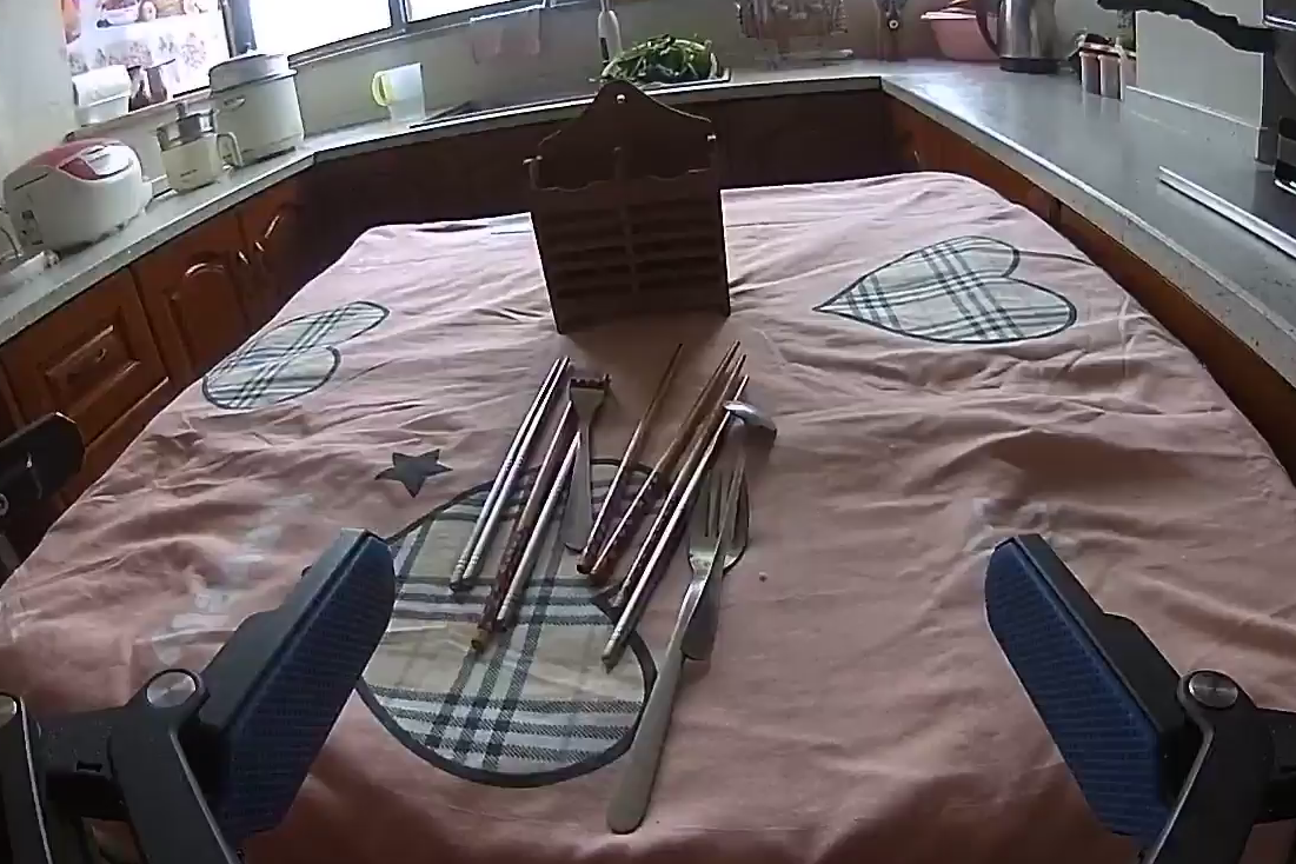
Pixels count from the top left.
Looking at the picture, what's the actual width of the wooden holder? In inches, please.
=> ~6in
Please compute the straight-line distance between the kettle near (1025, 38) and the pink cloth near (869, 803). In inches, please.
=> ~66in
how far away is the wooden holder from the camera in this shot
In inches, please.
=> ~21in
